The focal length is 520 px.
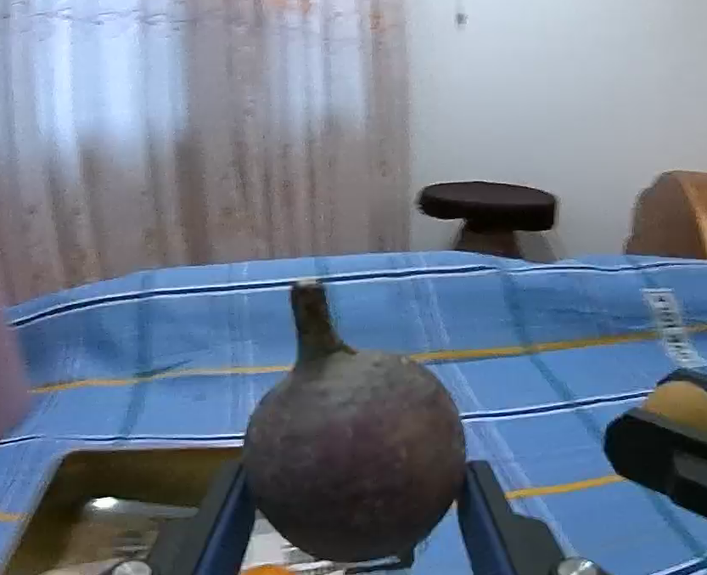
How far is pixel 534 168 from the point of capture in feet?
8.006

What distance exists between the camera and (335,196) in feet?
6.886

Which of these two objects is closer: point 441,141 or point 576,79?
point 576,79

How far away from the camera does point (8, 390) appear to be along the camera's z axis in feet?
1.067

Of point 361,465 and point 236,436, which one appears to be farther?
point 236,436

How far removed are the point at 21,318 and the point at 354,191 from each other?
1831 mm

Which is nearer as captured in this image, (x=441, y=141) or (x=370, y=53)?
(x=370, y=53)

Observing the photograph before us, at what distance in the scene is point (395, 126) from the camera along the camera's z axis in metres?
2.442

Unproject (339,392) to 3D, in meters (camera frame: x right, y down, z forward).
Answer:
(-0.003, 0.020, 0.096)

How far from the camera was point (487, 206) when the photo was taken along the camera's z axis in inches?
79.26

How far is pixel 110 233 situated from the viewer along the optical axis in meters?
1.169

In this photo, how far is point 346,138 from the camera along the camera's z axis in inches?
82.54

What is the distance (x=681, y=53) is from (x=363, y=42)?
1.521 meters

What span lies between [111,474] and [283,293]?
221 millimetres

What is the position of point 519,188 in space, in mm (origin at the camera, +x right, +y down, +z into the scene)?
(753, -459, 2257)

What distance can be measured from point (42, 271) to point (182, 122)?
584 millimetres

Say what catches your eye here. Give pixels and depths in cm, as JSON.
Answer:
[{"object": "stem", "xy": [311, 322], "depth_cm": 10.6}, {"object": "stool", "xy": [485, 211], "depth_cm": 202.5}, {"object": "tan fruit", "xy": [688, 408], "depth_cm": 11.0}, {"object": "gold tray", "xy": [90, 483], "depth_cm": 23.8}]

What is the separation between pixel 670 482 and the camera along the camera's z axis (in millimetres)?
98
